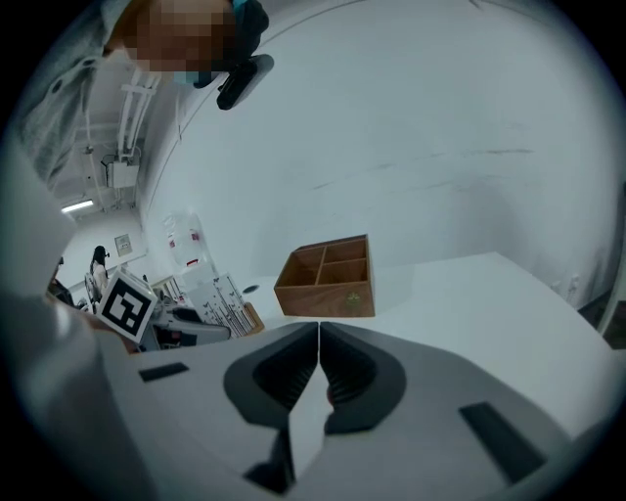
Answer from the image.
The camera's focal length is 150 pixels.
Please compare the spot at (198, 201) and the wooden box @ (328, 277) and say which is nearer to the camera.
a. the wooden box @ (328, 277)
b. the spot at (198, 201)
Answer: a
i need the depth for the spot at (445, 251)
a. 45.4 cm
b. 135.3 cm
c. 78.4 cm
Answer: a
What's the distance between the wooden box @ (328, 277) and the spot at (311, 131)?
a. 33.4 cm
b. 58.5 cm
Answer: b
Depth reading at the spot at (311, 204)?
a. 129.6 cm
b. 275.0 cm
c. 61.0 cm
Answer: c
Please compute the straight-line distance between the spot at (205, 229) and the spot at (198, 201).
a. 13.0 cm
b. 23.8 cm
Answer: b
From the camera, how far is the spot at (311, 131)?
a. 51.2 cm
b. 26.1 cm
Answer: a
The spot at (205, 229) — depth?
a. 54.4 cm
b. 100.0 cm
c. 29.6 cm
d. 16.1 cm
Answer: b
What distance separates the spot at (435, 231) from the camera?
a. 45.1 cm
b. 68.0 cm
Answer: a
